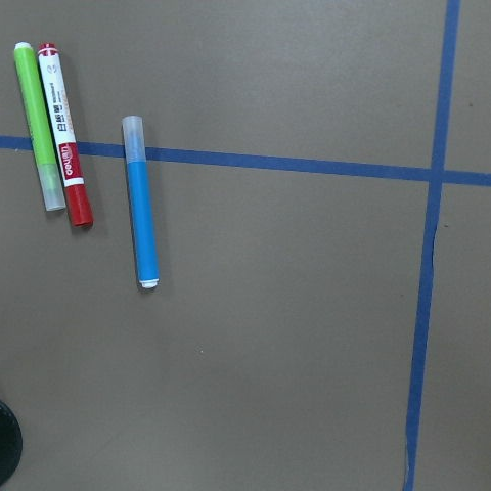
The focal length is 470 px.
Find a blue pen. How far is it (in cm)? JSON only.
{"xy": [133, 130], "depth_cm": 36.5}
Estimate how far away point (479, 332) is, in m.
0.36
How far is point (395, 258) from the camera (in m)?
0.37
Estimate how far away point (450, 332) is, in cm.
36.5
